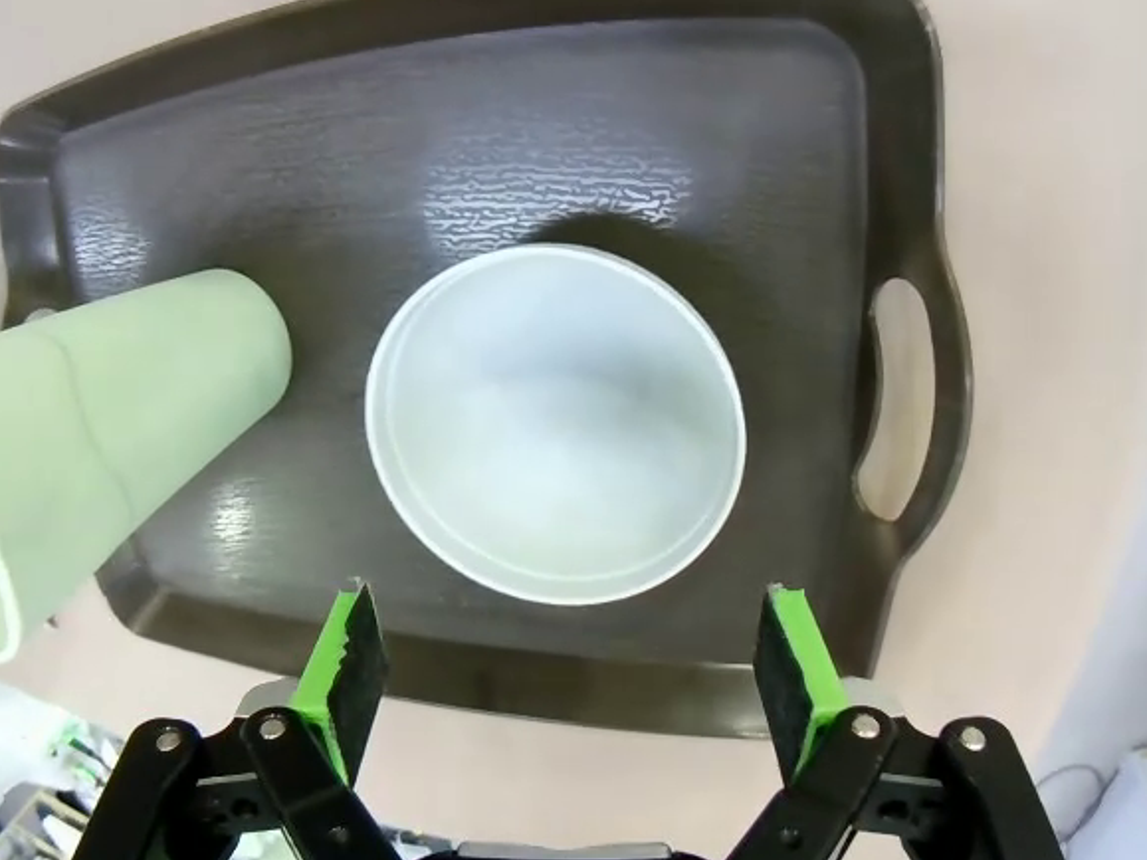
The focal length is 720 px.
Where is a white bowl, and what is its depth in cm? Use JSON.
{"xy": [555, 444], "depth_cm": 25.8}
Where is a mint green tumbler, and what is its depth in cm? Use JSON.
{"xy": [96, 444], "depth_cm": 16.4}
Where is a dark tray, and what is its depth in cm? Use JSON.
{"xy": [512, 151], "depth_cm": 22.9}
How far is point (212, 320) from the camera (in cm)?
23.2
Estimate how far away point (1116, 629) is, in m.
1.172
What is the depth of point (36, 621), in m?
0.147
